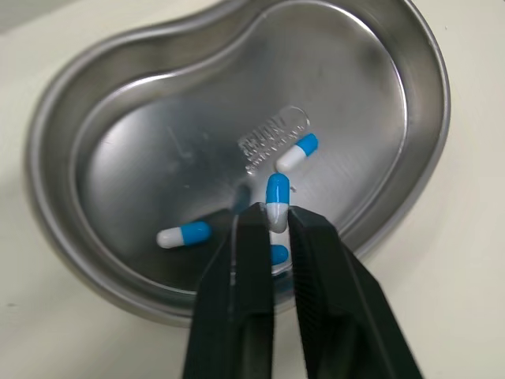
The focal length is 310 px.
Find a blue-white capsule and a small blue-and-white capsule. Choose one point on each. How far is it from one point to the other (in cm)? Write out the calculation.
Blue-white capsule: pixel (192, 233), depth ≈ 11.5 cm
Small blue-and-white capsule: pixel (278, 187), depth ≈ 11.0 cm
Difference across the image ≈ 3.6 cm
Depth difference = 11.5 − 11.0 = 0.5 cm
Straight-line distance = √(difference across the image² + depth difference²) = √(3.6² + 0.5²) = 3.6 cm
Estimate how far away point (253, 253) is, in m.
0.069
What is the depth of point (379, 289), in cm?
6.4
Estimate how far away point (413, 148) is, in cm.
13.8
